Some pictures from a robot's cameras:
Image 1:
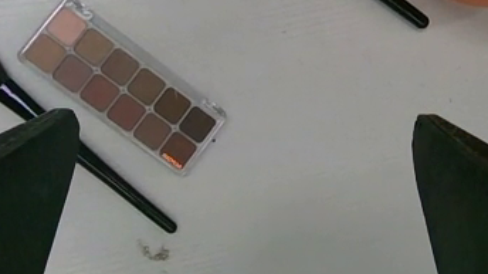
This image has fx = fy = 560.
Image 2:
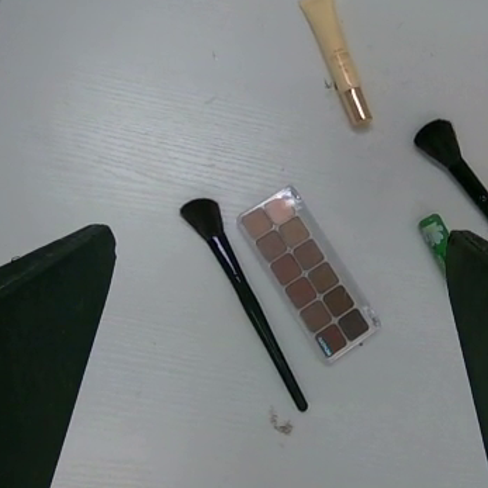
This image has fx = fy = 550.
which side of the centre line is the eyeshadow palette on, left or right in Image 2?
right
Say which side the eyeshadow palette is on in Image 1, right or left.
left
